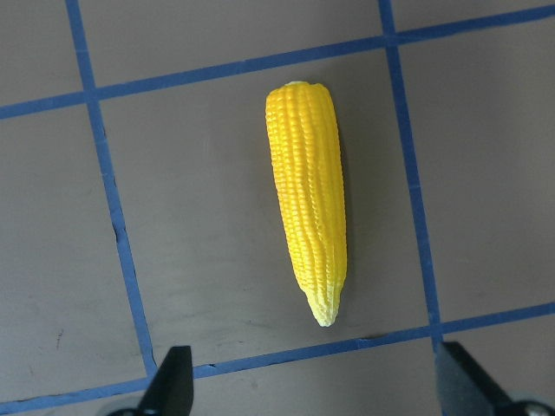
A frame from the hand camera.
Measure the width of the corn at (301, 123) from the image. Somewhere near 4.6 cm.
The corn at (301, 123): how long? Estimated 18.0 cm.
